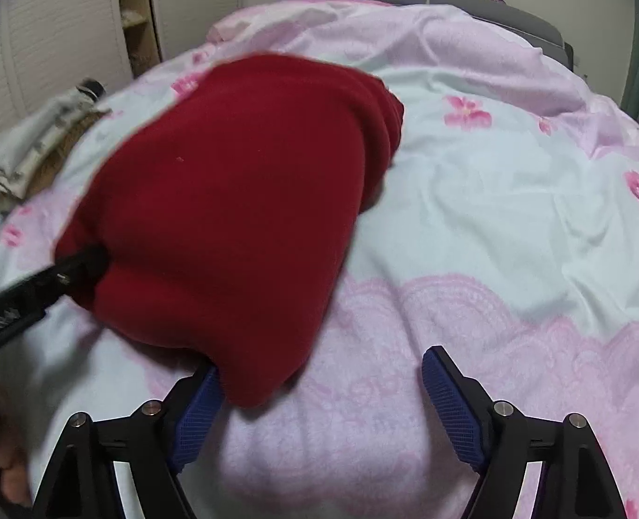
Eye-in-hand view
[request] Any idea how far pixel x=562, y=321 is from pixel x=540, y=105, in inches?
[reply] 11.6 inches
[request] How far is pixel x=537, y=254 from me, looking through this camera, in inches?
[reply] 5.6 inches
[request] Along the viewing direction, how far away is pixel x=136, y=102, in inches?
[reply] 16.6 inches
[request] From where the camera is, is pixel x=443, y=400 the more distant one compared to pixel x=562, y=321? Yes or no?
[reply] no
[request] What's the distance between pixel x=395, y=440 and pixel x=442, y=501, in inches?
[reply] 1.4 inches
